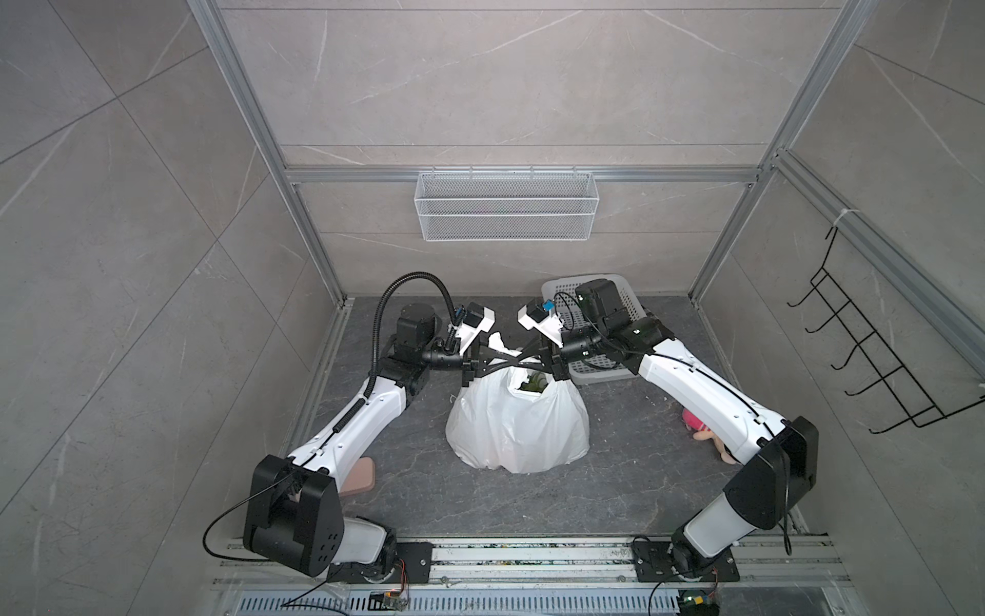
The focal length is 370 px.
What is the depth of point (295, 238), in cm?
104.2
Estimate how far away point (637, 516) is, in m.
0.81
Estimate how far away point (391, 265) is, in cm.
116.7
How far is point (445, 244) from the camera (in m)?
1.11
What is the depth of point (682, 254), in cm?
115.3
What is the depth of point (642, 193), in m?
1.00
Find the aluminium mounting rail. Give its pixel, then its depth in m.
(535, 577), 0.743 m
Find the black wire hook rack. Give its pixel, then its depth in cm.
(922, 409), 59.3 cm
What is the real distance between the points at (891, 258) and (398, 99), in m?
0.98
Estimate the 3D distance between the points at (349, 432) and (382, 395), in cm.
7.7
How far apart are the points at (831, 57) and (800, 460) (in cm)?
80.5
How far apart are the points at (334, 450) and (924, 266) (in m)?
0.94
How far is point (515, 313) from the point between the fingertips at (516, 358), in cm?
9.9
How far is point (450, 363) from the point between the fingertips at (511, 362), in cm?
11.7
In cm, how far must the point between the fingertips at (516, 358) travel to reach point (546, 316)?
11.7
